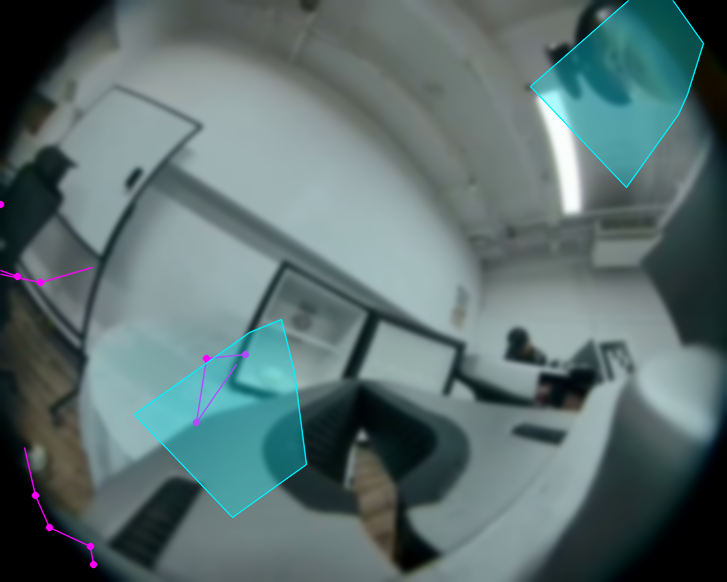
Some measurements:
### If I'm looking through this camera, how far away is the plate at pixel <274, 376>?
Approx. 555 mm

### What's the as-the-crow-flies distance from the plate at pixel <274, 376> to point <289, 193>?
Approx. 1026 mm

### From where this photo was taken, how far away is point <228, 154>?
Approx. 719 mm

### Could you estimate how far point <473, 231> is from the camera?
Approx. 2158 mm

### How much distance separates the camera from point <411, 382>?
Approx. 599 mm

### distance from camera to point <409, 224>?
Approx. 1563 mm

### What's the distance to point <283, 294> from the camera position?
Approx. 720 mm

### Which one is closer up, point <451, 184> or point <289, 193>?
Point <289, 193>

